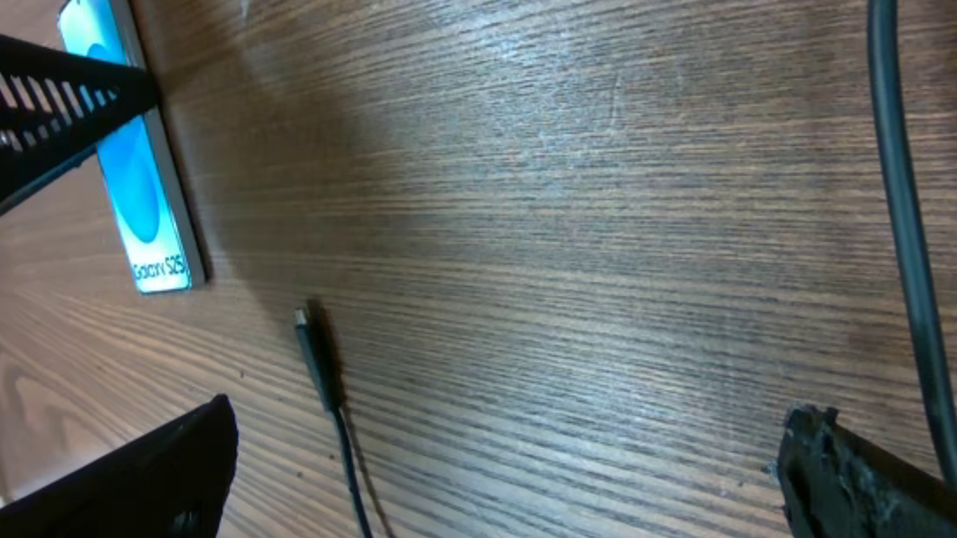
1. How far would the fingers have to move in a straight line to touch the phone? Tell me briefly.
That's about 0.273m.
